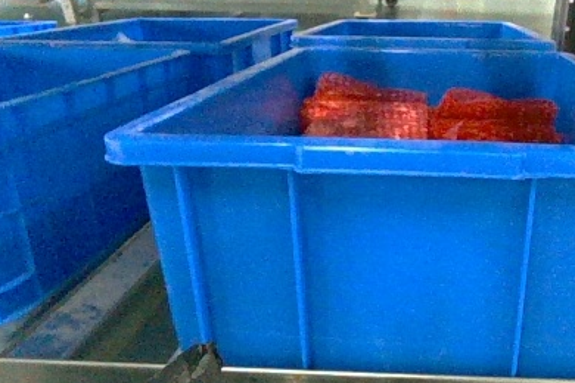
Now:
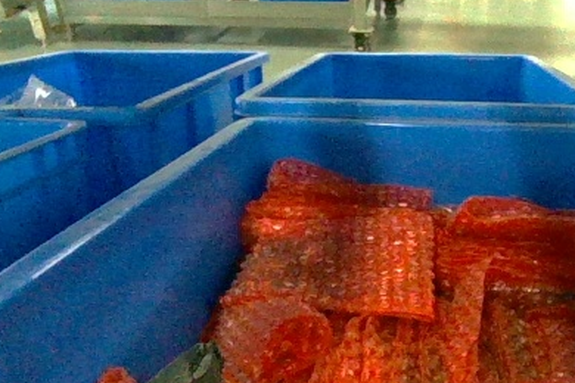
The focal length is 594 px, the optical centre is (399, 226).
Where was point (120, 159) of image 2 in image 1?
[207, 80]
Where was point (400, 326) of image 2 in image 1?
hidden
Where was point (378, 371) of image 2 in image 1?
hidden
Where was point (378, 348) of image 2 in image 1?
hidden
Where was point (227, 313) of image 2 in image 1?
hidden
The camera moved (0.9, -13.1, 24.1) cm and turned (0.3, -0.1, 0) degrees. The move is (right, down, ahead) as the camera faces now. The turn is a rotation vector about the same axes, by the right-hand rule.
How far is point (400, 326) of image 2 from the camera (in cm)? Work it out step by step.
In image 1: hidden, so can't triangulate
Depth by eye ≈ 36.6 cm
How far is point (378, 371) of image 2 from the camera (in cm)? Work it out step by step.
In image 1: hidden, so can't triangulate
Depth by eye ≈ 31.9 cm
